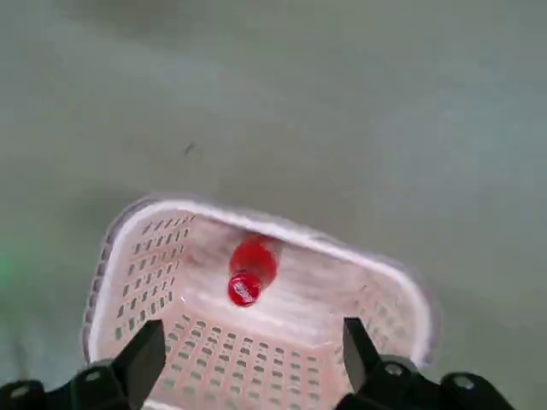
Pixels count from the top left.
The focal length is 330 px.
In this photo, of the red cap located at <253, 271> and point <533, 336>, the more distant one is point <533, 336>.
Point <230, 307> is at a depth of 46.8 cm.
Point <512, 124> sits 41.6 cm from the camera.
Point <91, 72> has a depth from the camera of 44.3 cm.
In camera coordinates, point <490, 360> has a depth of 46.1 cm.
The vector from point <230, 307> to the red cap located at <253, 271> has a length of 13.6 cm.
The distance from the camera to point <83, 128> comes out to 45.5 cm.
